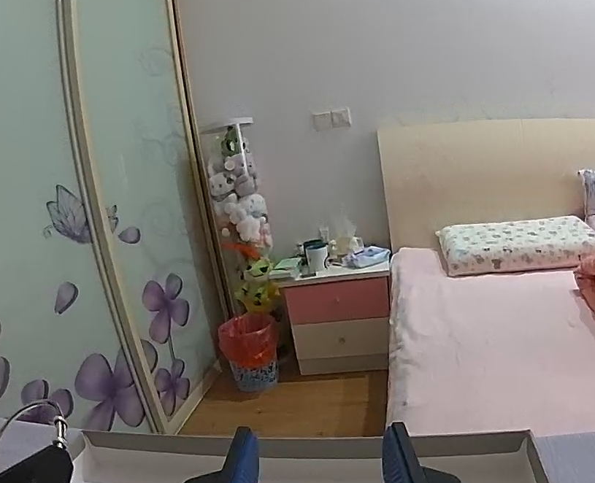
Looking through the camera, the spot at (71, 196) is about 136 centimetres away.
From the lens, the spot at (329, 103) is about 209 centimetres away.
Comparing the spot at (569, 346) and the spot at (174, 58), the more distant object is the spot at (174, 58).
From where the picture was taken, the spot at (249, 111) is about 217 centimetres away.
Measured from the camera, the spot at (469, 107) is 194 centimetres away.
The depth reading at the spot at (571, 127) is 178 centimetres.
